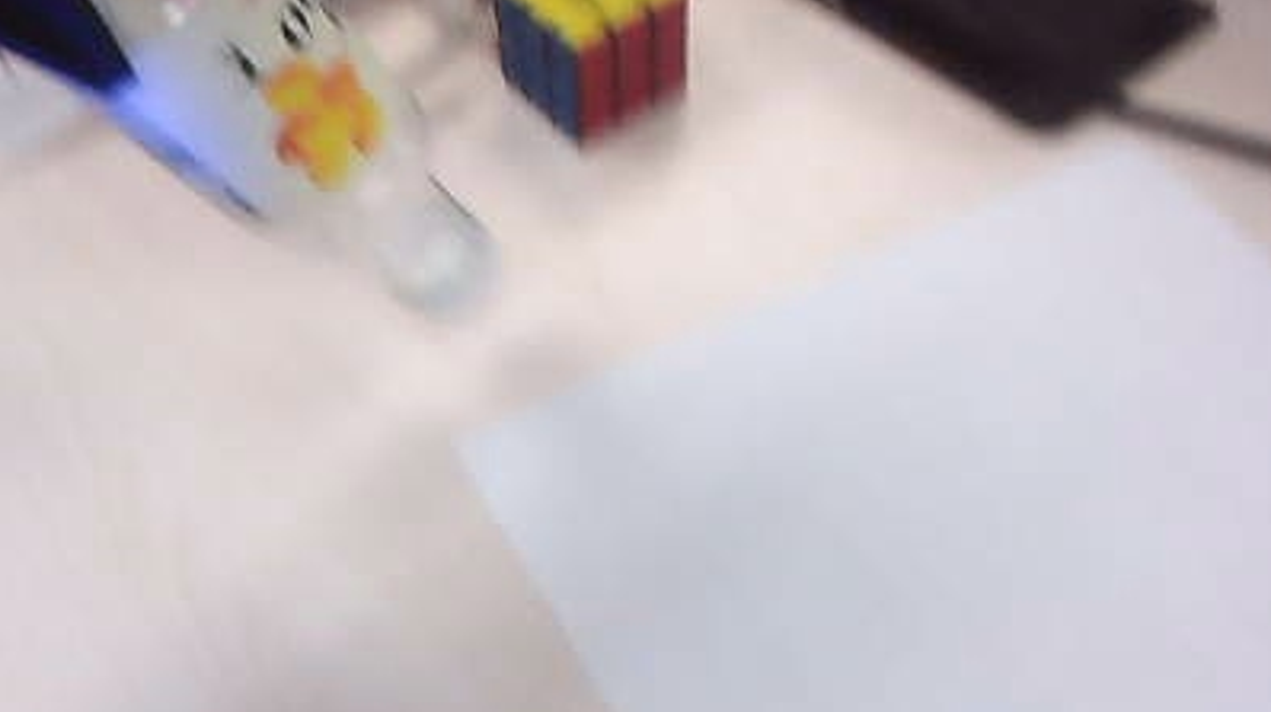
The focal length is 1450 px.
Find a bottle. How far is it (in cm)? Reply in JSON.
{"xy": [253, 94], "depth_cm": 37.9}
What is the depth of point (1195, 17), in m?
0.616
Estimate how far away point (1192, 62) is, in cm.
60.7
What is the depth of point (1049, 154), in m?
0.582
